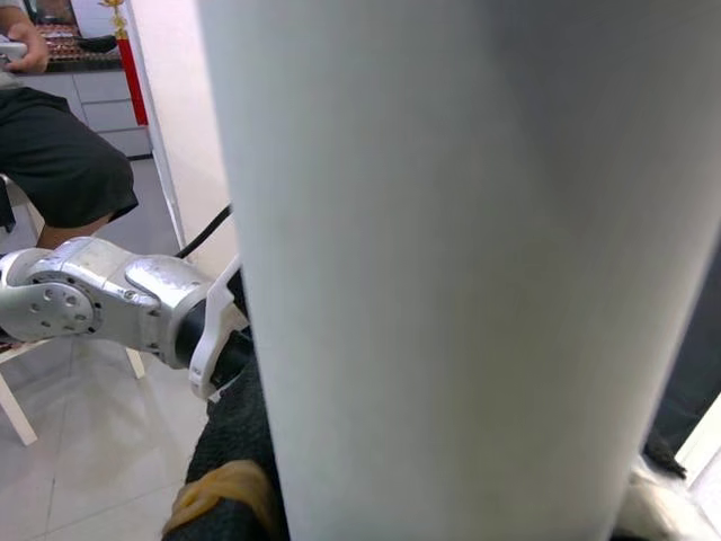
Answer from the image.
Distance between the spot at pixel (246, 264) and the spot at pixel (233, 340) please
[cm]
16.1
What's the z-distance of the spot at pixel (311, 51) from the camera? [cm]
4.3
Is the distance from the camera to the spot at pixel (233, 340) greater than the distance to the spot at pixel (612, 218)?
yes
What is the direct line distance between the spot at pixel (676, 291) and the spot at pixel (582, 32)? [cm]
3.0
